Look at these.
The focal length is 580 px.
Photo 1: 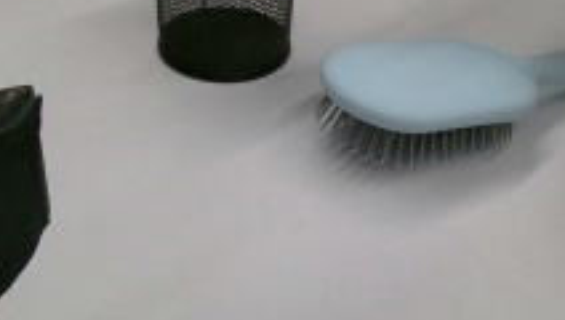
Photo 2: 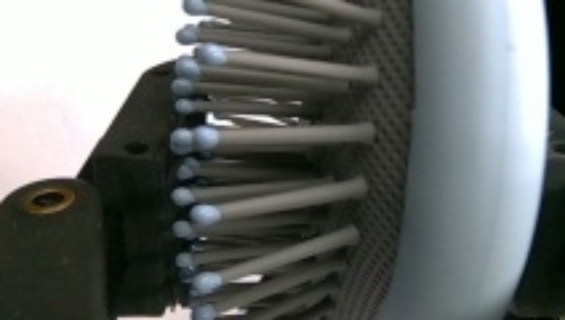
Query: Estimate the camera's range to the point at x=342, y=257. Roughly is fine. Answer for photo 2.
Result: Approximately 82 millimeters.
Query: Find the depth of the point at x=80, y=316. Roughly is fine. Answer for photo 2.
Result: 57 millimeters from the camera.
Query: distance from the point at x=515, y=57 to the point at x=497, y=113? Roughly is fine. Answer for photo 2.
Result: Looks like 6 millimeters.
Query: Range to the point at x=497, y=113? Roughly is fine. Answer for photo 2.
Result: It's about 62 millimeters away.
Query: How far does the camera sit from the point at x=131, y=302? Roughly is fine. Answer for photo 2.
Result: Around 86 millimeters.
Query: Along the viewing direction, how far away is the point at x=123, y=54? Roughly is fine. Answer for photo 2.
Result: Roughly 393 millimeters from the viewpoint.
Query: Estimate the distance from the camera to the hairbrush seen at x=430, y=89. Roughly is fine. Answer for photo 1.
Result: It's roughly 278 millimeters from the lens.
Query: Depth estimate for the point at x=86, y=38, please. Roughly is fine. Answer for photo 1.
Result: 362 millimeters.
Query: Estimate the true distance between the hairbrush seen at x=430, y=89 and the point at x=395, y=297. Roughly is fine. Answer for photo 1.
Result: Approximately 102 millimeters.
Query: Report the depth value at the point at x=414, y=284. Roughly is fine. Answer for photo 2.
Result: Somewhere near 69 millimeters.
